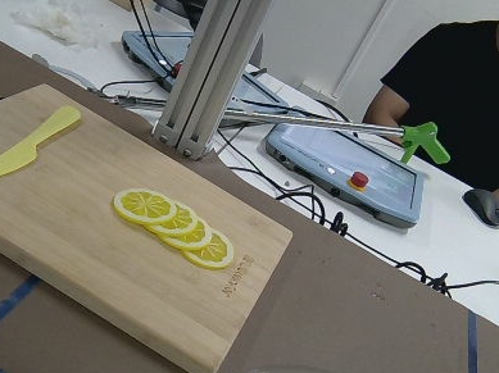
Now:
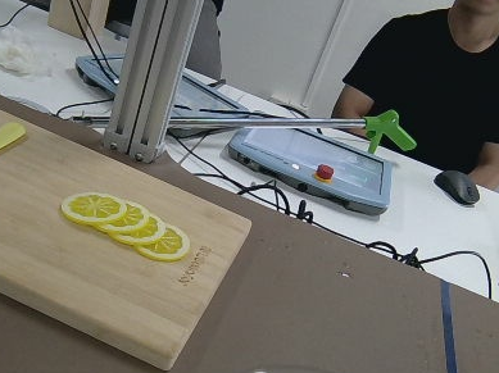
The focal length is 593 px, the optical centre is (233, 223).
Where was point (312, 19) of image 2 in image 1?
[354, 10]
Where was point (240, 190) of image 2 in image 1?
[279, 193]
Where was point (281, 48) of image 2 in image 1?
[319, 35]
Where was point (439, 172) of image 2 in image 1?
[468, 189]
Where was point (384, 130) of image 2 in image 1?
[420, 141]
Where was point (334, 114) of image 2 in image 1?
[368, 114]
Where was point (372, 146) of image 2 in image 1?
[406, 155]
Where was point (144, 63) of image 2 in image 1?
[208, 56]
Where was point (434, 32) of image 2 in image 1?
[480, 44]
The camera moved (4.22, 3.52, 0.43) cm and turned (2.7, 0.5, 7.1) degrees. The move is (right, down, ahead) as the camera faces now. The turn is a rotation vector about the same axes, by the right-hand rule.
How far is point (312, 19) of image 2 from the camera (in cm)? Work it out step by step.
In image 1: (354, 10)
Lens distortion: small
Without the rotation = (354, 10) rotated by (-2.7, -0.5, -7.1) degrees = (322, 29)
Disparity in x = 322 - 312 = 10 px
Pixels from centre = 322 - 233 = 89 px
Depth = (focal length * move right - pixels from centre * move ahead) / disparity = (593 * 4.22 - 89 * 0.43) / 10 = (2502.46 - 38.27) / 10 = 2464.19 / 10 = 246.4 cm
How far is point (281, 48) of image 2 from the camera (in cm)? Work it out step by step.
In image 1: (319, 35)
Lens distortion: small
Without the rotation = (319, 35) rotated by (-2.7, -0.5, -7.1) degrees = (291, 57)
Disparity in x = 291 - 281 = 10 px
Pixels from centre = 291 - 233 = 58 px
Depth = (focal length * move right - pixels from centre * move ahead) / disparity = (593 * 4.22 - 58 * 0.43) / 10 = (2502.46 - 24.94) / 10 = 2477.52 / 10 = 247.8 cm
